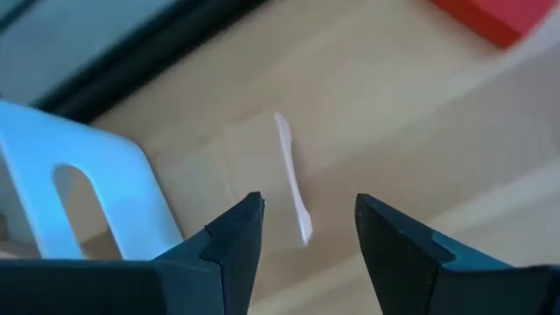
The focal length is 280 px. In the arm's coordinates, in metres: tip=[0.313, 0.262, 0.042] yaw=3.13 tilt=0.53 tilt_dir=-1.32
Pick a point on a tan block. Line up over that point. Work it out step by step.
Tan block: pixel (263, 176)
Spot straight below the gripper: (314, 209)
Gap right in the image ≈ -0.022 m
Gap up in the image ≈ 0.016 m
Image right, in the arm's axes = (cos(yaw), sin(yaw)) = (cos(3.13), sin(3.13)) = (-1.000, 0.012)
Image up, in the arm's axes = (-sin(yaw), cos(yaw)) = (-0.012, -1.000)
Move = gap right × image right + gap up × image up = -0.022 × (-1.000, 0.012) + 0.016 × (-0.012, -1.000) = (0.022, -0.016) m
Goal = tip + move = (0.313, 0.262) + (0.022, -0.016) = (0.335, 0.246) m
Length of the move = √(0.022² + (-0.016)²) = 0.027 m
Lined up to begin with (within 0.02 m)? 0.027 ≥ 0.02, so no
